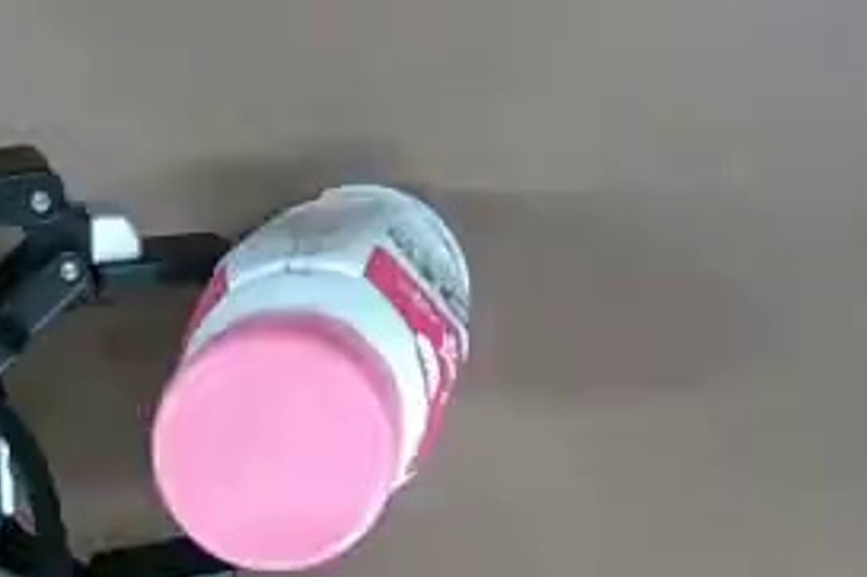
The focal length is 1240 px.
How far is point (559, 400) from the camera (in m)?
0.393
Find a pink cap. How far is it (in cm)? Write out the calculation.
Position in the image: (275, 438)
Opposite edges: (277, 314), (277, 569)
Apparent size = 569 − 314 = 255 px
True size ≈ 4.0 cm
Depth = focal length × true size ÷ apparent size = 1240 × 4.0 ÷ 255 = 19.5 cm
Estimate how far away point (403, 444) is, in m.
0.205
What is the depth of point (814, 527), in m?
0.392
